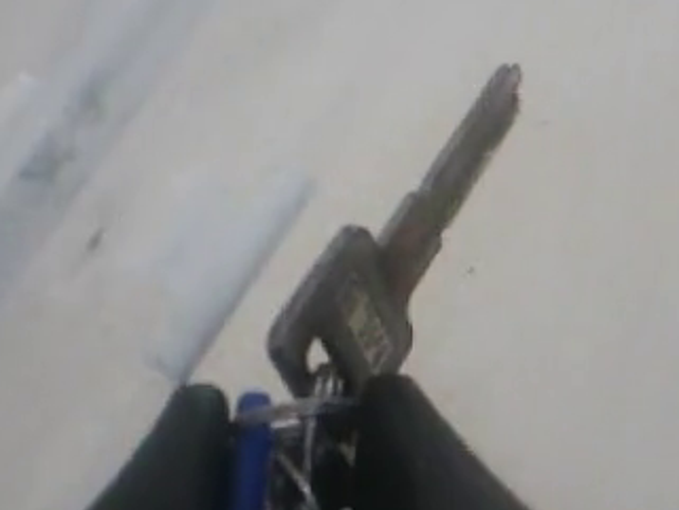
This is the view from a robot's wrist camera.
Question: Are the camera and point (x=481, y=24) separated by more than 7 in?
Answer: yep

Question: Which object, point (x=610, y=401) or point (x=214, y=113), has more distance to the camera? Answer in a sentence.
Answer: It would be point (x=214, y=113).

Question: Please report the distance between the lens and point (x=551, y=208). Tell me briefly.
Answer: Approximately 9 in.

Question: Need depth of point (x=244, y=350) from the camera. Tell me briefly.
Answer: 9 in from the camera.

Question: Depth of point (x=134, y=280) from the viewer? Answer in a sentence.
Answer: It's 10 in away.

